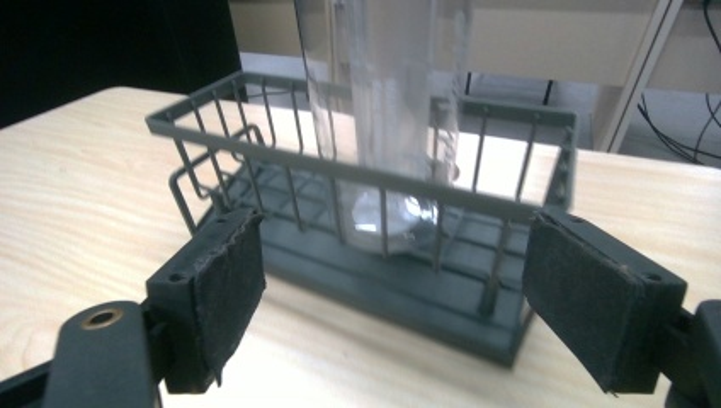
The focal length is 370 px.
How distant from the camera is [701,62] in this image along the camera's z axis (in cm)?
115.6

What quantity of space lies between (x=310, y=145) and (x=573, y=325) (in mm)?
348

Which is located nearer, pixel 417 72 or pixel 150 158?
pixel 417 72

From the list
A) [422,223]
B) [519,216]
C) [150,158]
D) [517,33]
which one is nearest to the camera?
[519,216]

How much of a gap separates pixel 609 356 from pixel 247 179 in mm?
262

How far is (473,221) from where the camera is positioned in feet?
0.784

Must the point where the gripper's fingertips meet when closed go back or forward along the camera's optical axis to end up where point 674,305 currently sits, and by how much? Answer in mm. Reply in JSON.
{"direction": "back", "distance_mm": 49}

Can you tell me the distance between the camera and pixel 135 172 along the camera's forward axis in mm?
378

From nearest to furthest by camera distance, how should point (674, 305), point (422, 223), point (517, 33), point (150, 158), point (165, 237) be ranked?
point (674, 305) → point (422, 223) → point (165, 237) → point (150, 158) → point (517, 33)

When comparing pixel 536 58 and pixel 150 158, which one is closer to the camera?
pixel 150 158

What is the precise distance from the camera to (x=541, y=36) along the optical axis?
1.308 m

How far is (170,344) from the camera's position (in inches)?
2.58

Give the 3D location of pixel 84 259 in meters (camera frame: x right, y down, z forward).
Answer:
(-0.212, 0.043, 0.281)

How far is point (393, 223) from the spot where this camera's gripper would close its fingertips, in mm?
80

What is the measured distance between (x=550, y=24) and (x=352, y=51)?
4.684 feet

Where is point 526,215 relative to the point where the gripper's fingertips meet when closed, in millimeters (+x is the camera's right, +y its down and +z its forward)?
(53, -2, 25)

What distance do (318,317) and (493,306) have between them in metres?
0.104

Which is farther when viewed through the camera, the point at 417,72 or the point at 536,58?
the point at 536,58

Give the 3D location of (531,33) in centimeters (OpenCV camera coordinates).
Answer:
(61.6, -61.2, 131.8)

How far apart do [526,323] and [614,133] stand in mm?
1337

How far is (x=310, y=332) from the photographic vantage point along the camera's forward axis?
0.726ft

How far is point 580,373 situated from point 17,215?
0.454 meters

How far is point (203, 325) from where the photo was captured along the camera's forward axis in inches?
2.59

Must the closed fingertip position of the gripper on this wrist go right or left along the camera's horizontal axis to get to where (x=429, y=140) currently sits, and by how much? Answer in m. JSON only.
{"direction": "right", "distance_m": 0.023}

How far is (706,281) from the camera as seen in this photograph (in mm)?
234

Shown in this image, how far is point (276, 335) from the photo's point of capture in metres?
0.221

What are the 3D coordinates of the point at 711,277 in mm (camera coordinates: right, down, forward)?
(226, 48, 237)
